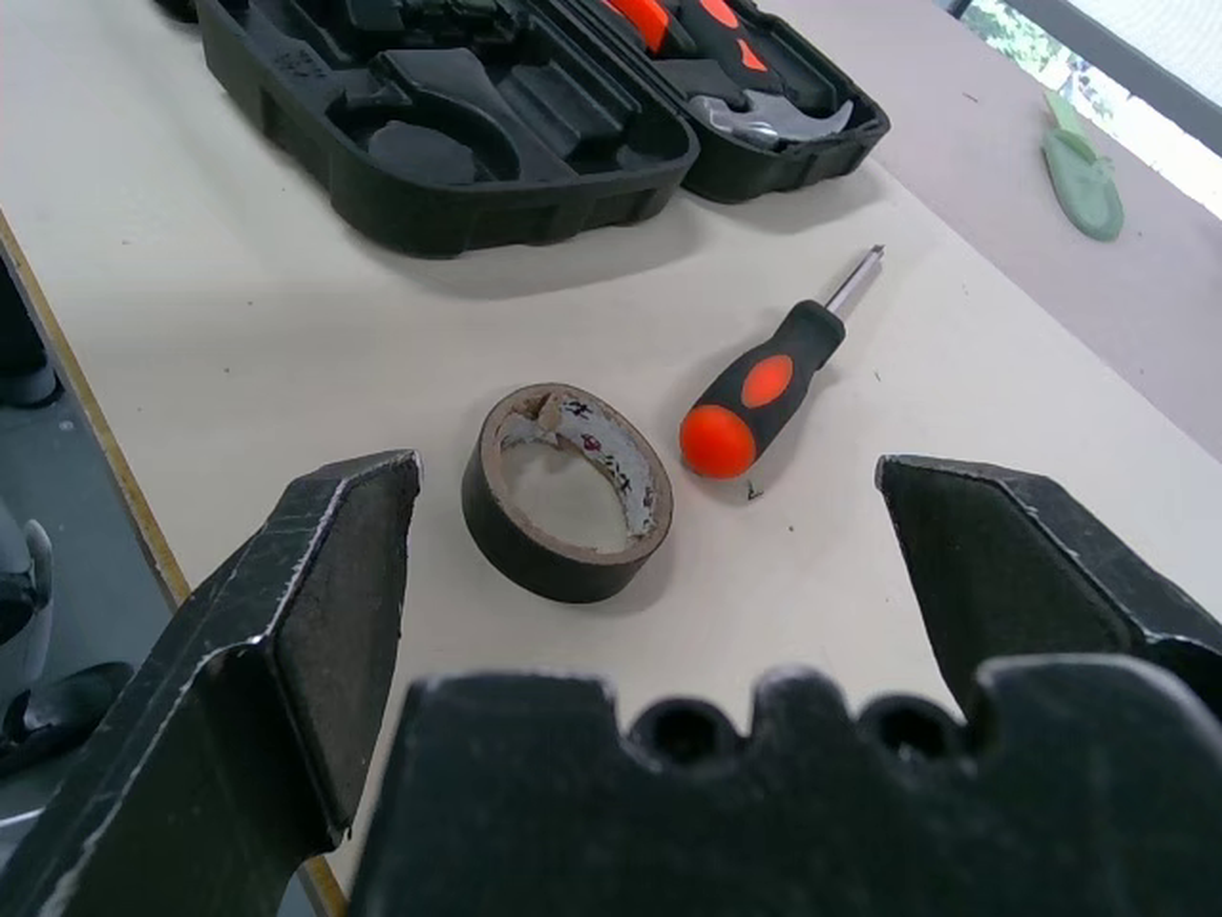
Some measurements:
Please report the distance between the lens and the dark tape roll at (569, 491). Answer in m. 0.196 m
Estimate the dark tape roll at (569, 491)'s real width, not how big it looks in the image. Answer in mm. 51 mm
